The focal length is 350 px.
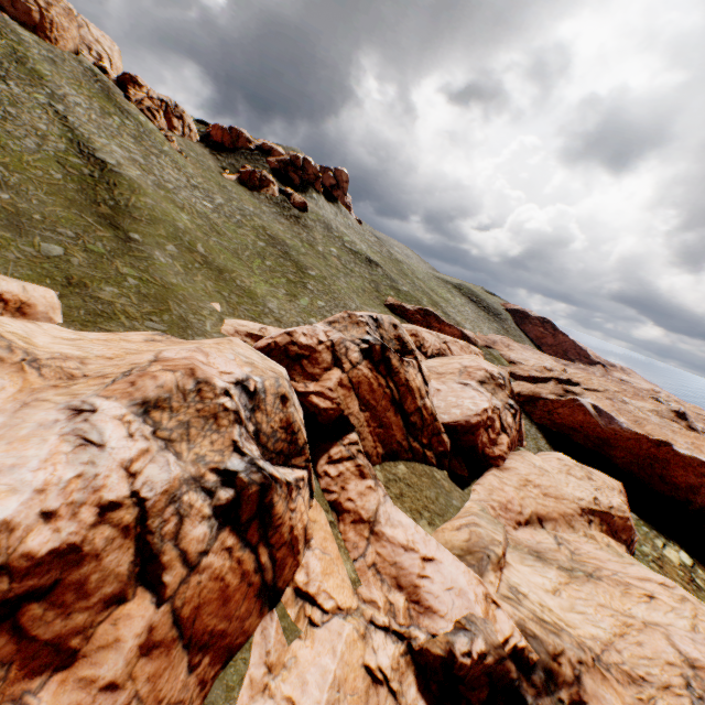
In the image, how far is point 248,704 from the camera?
11.3 m

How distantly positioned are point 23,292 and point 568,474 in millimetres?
42294

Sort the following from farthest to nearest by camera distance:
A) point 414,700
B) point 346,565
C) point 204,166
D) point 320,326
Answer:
point 204,166 → point 320,326 → point 346,565 → point 414,700

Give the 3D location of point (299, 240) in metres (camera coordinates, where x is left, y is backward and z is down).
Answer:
(7.98, -52.66, -16.70)

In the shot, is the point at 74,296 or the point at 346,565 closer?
the point at 346,565

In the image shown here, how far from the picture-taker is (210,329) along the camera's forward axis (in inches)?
1006

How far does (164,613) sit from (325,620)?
7599mm

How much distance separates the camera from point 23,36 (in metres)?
39.6

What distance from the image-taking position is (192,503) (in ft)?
34.6

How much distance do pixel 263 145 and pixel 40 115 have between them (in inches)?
1625

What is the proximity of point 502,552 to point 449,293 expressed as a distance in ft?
216

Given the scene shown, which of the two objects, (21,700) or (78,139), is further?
(78,139)

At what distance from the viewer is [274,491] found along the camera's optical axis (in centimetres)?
1311

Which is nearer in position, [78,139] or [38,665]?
[38,665]

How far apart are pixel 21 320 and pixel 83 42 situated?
8663cm

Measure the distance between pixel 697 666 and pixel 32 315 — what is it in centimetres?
3619

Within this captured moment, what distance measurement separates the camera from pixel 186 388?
12.9 m

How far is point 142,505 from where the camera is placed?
9.54 m

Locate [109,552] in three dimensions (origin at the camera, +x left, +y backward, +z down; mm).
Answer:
(6099, -8852, 5020)

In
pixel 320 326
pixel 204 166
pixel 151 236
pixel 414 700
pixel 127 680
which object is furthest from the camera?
pixel 204 166

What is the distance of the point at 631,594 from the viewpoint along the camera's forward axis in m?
20.5

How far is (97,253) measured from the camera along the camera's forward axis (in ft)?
79.4

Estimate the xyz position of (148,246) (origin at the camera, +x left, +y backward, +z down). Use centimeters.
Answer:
(1633, -2817, -850)
